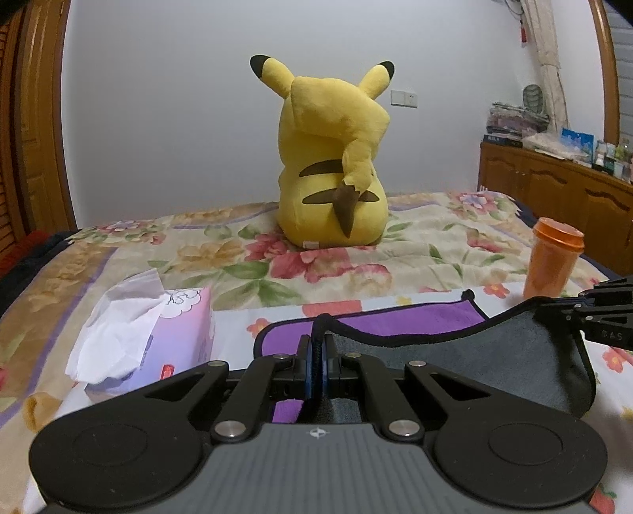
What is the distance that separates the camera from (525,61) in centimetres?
126.9

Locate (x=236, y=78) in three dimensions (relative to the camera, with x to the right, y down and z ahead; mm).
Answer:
(-420, -985, 1197)

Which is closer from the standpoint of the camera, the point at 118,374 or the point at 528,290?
the point at 118,374

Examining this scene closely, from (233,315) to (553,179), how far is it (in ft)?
5.17

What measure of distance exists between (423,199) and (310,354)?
2.881 feet

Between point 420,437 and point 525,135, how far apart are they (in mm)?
1874

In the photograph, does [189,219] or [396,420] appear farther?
[189,219]

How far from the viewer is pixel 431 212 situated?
796mm

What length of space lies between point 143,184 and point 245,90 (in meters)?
0.73

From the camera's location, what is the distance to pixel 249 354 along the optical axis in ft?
0.97

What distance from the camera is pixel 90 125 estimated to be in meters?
1.08

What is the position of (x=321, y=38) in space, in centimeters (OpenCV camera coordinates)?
(0.4, -123.3, 117.6)

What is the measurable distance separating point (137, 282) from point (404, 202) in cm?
78.9

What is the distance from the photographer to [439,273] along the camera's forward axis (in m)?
0.50

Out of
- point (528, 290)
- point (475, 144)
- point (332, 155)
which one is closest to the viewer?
point (528, 290)

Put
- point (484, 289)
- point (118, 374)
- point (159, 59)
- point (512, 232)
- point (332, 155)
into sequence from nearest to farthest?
point (118, 374)
point (484, 289)
point (332, 155)
point (512, 232)
point (159, 59)

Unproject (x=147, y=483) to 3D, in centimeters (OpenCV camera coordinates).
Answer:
(-3.1, 3.8, 3.6)

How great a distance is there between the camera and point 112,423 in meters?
0.05

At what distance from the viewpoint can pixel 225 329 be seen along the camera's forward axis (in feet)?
1.09

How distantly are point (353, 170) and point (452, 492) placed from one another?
0.52 meters

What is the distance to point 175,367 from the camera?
19.8cm

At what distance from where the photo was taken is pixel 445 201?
88.5 cm

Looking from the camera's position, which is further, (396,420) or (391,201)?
(391,201)
